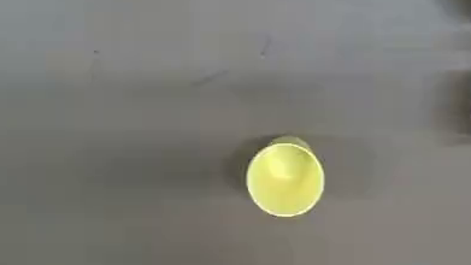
Q: how wide would u say the yellow cup at [286, 176] is
(A) 113 millimetres
(B) 75 millimetres
A: B
